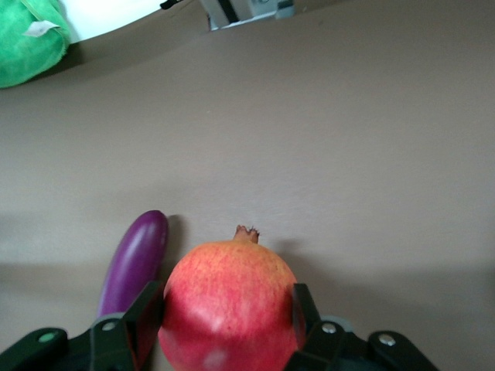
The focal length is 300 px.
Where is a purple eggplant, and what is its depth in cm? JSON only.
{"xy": [133, 263], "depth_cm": 23.4}
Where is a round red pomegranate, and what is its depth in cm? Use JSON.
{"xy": [230, 305], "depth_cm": 12.7}
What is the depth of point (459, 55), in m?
0.228
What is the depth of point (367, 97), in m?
0.243
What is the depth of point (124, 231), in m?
0.284
